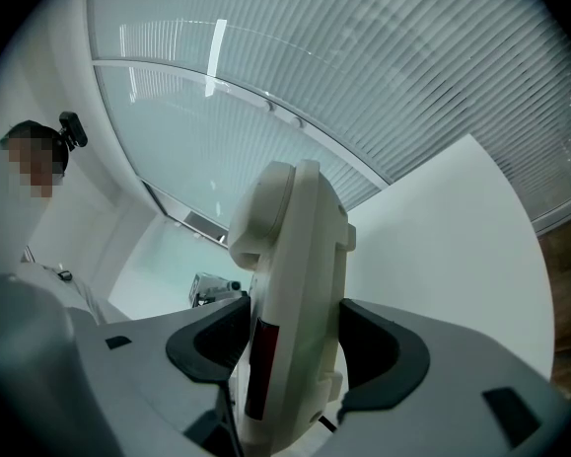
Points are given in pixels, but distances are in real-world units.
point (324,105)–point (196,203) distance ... 1.071 m.
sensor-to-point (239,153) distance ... 0.535 m.
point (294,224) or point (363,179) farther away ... Point (363,179).
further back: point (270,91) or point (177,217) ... Point (177,217).
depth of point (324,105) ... 0.307 m.
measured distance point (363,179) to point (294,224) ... 0.470 m.
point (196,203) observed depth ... 1.038 m.
